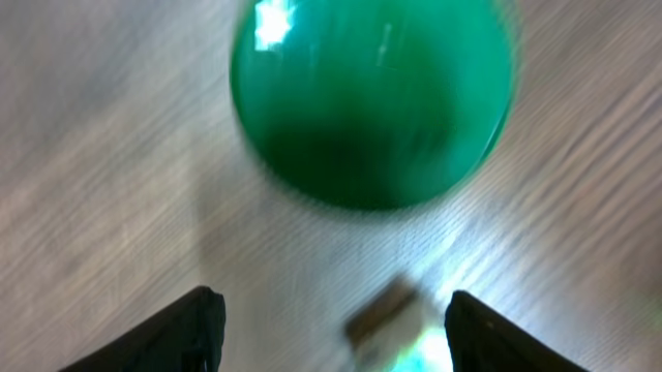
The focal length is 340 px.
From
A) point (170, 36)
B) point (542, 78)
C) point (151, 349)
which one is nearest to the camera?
point (151, 349)

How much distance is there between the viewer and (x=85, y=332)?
170 millimetres

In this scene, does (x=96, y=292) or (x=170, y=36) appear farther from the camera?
(x=96, y=292)

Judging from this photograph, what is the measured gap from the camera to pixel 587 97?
0.17 m

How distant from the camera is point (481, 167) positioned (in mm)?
171

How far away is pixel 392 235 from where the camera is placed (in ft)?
0.57

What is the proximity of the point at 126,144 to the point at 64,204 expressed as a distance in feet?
0.14

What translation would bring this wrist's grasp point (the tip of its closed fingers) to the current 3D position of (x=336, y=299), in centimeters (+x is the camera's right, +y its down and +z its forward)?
(0.3, 2.7, 8.5)

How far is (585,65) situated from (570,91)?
0.045 feet

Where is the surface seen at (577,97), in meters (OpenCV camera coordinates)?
(0.124, -0.045, 0.168)

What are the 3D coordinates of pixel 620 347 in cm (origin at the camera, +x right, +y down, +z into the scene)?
(18.0, 10.1, 20.9)

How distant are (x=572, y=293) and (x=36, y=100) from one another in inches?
11.48

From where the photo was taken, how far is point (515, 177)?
0.17 metres

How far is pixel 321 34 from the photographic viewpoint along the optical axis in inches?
2.73

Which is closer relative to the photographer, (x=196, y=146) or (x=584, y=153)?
(x=196, y=146)

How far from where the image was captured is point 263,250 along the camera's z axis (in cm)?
17.0

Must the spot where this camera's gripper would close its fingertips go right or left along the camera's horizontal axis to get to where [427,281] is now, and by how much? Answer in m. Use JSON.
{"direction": "right", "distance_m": 0.053}

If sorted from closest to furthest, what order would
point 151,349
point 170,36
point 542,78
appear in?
point 151,349
point 170,36
point 542,78

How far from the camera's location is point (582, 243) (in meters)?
0.19

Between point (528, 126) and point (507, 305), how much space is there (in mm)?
102

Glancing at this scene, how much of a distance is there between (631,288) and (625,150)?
86mm

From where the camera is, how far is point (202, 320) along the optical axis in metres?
0.09

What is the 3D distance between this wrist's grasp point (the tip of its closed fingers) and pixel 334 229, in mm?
77

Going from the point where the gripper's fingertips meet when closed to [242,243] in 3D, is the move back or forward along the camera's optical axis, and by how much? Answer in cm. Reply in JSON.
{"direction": "forward", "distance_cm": 7.3}

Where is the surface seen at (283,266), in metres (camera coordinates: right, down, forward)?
(-0.025, 0.041, 0.173)

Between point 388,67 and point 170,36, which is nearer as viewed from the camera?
point 388,67

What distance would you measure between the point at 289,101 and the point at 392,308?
14.8cm
